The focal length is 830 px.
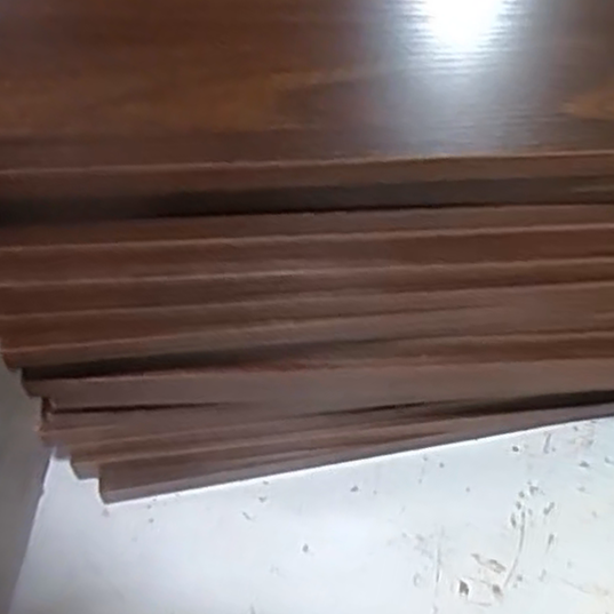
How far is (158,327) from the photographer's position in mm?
381

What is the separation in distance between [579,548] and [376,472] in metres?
0.124

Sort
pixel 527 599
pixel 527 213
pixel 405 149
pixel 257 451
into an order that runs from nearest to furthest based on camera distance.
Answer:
pixel 405 149, pixel 527 213, pixel 527 599, pixel 257 451

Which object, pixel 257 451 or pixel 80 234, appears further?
pixel 257 451

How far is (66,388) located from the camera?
41.7 cm

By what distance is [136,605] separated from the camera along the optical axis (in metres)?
0.438

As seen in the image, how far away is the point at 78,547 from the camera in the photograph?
1.506 feet

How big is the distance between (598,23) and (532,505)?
26.1 centimetres

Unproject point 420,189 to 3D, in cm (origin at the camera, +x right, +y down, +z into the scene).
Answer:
(4.9, -5.0, 35.5)

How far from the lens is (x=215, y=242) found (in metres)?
0.369

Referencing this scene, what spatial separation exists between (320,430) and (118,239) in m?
0.168

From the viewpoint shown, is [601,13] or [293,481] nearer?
[601,13]

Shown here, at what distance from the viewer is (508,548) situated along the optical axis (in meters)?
0.446

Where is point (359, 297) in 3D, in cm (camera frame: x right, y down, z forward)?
(2.5, -0.4, 38.0)

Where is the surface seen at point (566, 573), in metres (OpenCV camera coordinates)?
(0.143, 0.147, 0.435)

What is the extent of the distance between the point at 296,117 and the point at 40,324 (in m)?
0.144

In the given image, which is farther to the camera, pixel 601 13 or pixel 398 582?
pixel 398 582

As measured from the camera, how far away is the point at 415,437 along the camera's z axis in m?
0.482

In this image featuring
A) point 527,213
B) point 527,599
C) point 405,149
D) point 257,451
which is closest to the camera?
point 405,149

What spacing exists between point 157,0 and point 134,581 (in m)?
0.291

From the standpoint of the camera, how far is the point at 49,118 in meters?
0.347

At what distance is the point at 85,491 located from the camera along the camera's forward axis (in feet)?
1.574

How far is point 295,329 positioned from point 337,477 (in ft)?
0.428
